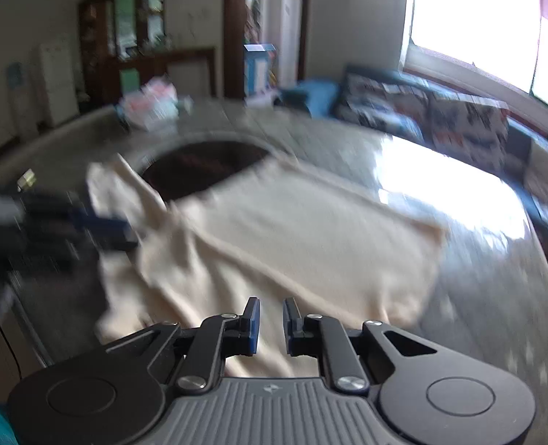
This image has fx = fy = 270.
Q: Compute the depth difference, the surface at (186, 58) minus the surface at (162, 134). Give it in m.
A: roughly 1.503m
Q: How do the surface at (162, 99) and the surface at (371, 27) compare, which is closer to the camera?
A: the surface at (162, 99)
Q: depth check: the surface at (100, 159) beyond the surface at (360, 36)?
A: nope
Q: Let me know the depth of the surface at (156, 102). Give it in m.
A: roughly 0.535m
